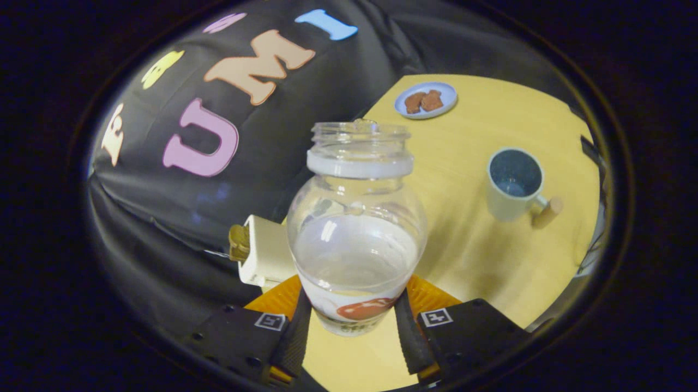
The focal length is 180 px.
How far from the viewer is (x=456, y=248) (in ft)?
0.735

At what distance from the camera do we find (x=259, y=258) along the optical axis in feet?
1.002

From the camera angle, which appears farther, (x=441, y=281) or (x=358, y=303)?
(x=441, y=281)

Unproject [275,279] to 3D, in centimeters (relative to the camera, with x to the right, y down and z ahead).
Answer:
(-17.4, 19.7, 34.0)

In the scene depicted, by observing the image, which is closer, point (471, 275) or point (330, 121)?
point (471, 275)

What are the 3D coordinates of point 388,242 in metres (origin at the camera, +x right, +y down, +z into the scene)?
(0.014, 0.018, 0.069)

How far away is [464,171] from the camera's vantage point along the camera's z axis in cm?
26.6

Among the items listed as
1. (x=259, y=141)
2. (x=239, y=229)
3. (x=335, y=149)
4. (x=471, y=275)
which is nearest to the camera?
(x=335, y=149)

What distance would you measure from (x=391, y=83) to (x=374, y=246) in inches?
33.45

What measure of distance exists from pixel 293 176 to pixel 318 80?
445mm

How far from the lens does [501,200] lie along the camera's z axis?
19.4 centimetres

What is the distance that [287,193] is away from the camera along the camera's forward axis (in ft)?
2.265

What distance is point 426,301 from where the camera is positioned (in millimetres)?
85

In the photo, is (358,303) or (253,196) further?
(253,196)

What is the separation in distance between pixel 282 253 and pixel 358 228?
363mm

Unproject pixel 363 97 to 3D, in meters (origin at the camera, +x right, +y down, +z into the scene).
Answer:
(0.041, -0.496, 0.608)

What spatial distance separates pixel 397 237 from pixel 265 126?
63.7 centimetres

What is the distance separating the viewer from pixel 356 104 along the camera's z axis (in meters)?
0.617

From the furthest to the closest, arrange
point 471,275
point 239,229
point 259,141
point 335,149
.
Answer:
point 259,141, point 239,229, point 471,275, point 335,149

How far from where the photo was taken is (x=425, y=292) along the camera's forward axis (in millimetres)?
97

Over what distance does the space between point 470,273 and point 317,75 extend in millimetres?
778

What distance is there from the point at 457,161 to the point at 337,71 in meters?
0.602

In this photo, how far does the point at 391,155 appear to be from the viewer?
64mm
